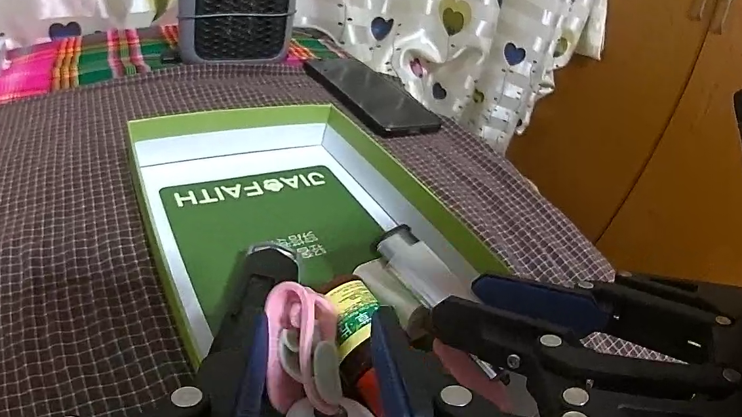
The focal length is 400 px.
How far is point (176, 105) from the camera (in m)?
0.320
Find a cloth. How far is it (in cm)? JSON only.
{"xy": [42, 285], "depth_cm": 16.4}
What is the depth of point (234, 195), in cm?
23.7
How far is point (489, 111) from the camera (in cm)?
82.4
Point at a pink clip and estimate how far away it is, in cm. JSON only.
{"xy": [293, 306], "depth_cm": 14.4}
